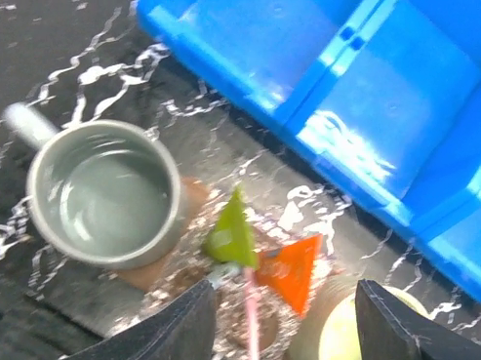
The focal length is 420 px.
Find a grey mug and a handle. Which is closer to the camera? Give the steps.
Grey mug: pixel (106, 192), depth ≈ 33.9 cm
Handle: pixel (31, 126), depth ≈ 26.4 cm
Comparison: 26.4 < 33.9
Closer: handle
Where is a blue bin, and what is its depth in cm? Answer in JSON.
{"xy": [462, 104], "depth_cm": 46.6}
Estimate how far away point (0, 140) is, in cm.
35.4
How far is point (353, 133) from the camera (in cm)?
43.1
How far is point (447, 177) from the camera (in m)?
0.376
